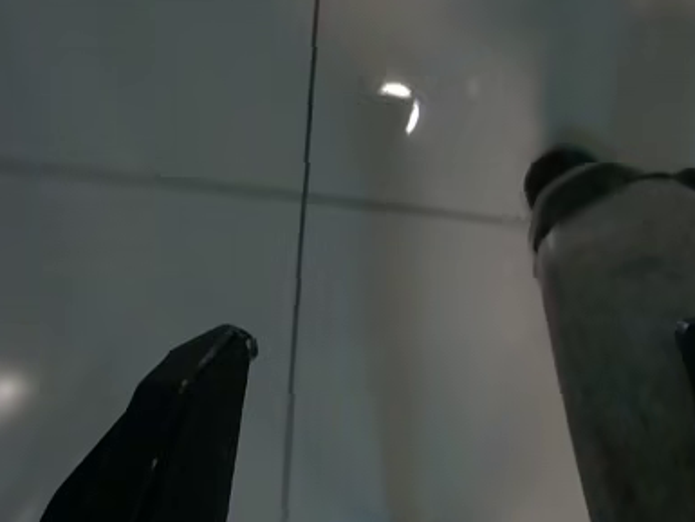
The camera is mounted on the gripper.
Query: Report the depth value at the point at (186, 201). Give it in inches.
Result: Close to 25.7 in.
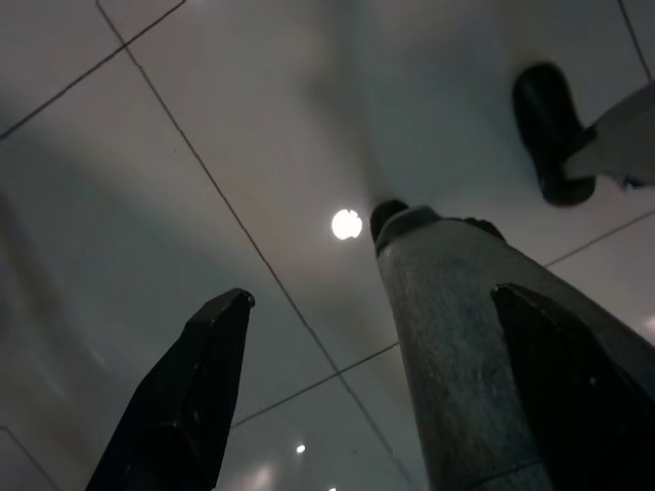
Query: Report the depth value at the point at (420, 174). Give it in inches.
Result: Close to 22.7 in.
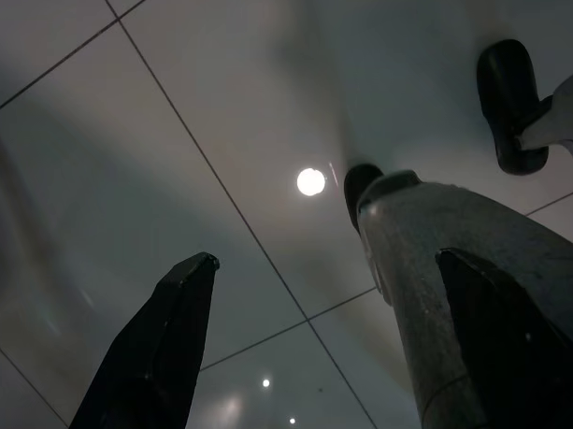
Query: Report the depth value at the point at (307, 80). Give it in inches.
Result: Close to 21.9 in.
